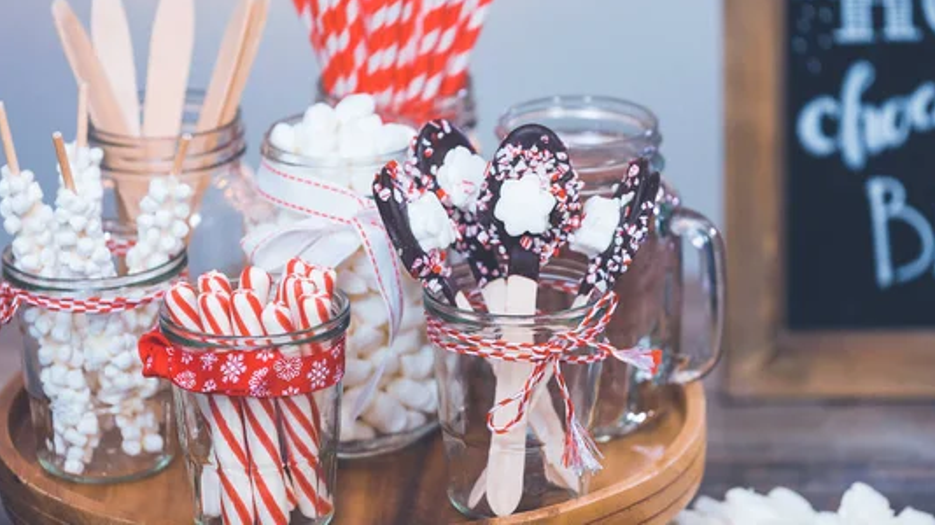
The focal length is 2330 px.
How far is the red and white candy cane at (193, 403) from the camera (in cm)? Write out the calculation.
Opposite edges: (187, 282), (215, 524)
Actual size ≈ 10.3 cm
Size in pixels = √((215 - 187)² + (524 - 282)²) = 244 px
Depth = focal length × actual size / size in pixels = 2330 × 10.3 / 244 = 98.4 cm
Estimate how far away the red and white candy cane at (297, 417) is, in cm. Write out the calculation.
Opposite edges: (300, 342), (285, 524)
Actual size ≈ 7.9 cm
Size in pixels = √((300 - 285)² + (524 - 342)²) = 183 px
Depth = focal length × actual size / size in pixels = 2330 × 7.9 / 183 = 100.6 cm
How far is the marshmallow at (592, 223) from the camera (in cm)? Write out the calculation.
Opposite edges: (617, 198), (590, 258)
Actual size ≈ 2.8 cm
Size in pixels = √((617 - 590)² + (258 - 198)²) = 66 px
Depth = focal length × actual size / size in pixels = 2330 × 2.8 / 66 = 98.8 cm
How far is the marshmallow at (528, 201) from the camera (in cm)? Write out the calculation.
Opposite edges: (494, 205), (555, 205)
Actual size ≈ 2.5 cm
Size in pixels = 555 - 494 = 61 px
Depth = focal length × actual size / size in pixels = 2330 × 2.5 / 61 = 95.5 cm
